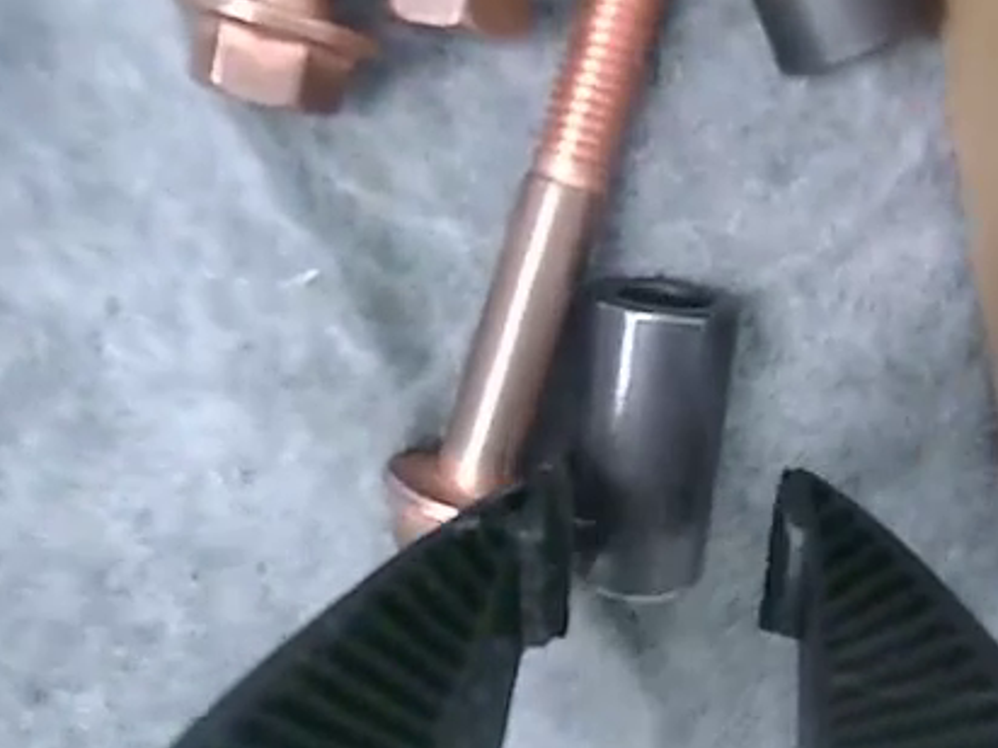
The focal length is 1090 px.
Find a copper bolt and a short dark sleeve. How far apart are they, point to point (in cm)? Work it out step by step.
Copper bolt: at (541, 231), depth ≈ 12.4 cm
Short dark sleeve: at (655, 422), depth ≈ 12.1 cm
Difference in the image plane ≈ 2.5 cm
Depth difference = 12.4 - 12.1 = 0.3 cm
Distance = √(difference in the image plane² + depth difference²) = √(2.5² + 0.3²) = 2.5 cm
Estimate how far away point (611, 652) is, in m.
0.144
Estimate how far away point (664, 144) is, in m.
0.129
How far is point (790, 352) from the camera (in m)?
0.138
